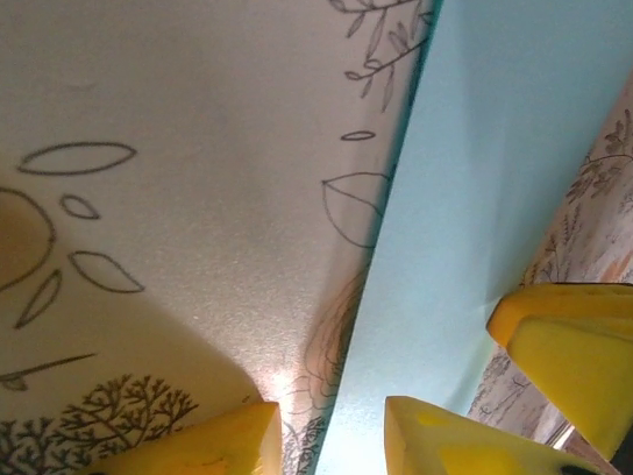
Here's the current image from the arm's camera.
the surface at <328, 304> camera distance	3.5 in
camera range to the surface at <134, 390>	2.6 in
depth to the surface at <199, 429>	3.0 in
